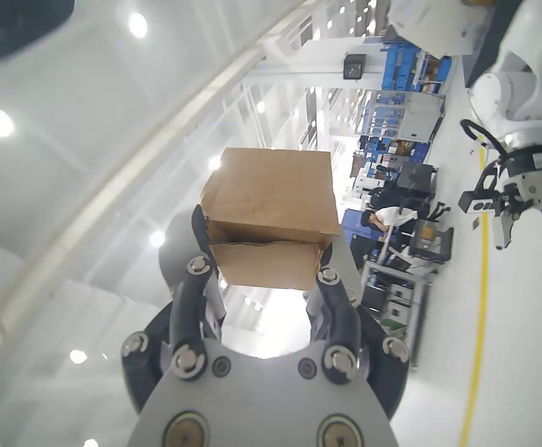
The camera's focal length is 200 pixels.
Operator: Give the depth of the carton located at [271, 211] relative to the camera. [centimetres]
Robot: 11
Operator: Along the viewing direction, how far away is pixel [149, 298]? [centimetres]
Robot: 527
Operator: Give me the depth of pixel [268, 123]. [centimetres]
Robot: 762
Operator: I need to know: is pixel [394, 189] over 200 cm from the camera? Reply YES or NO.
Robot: YES
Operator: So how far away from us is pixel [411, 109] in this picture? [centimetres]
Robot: 492
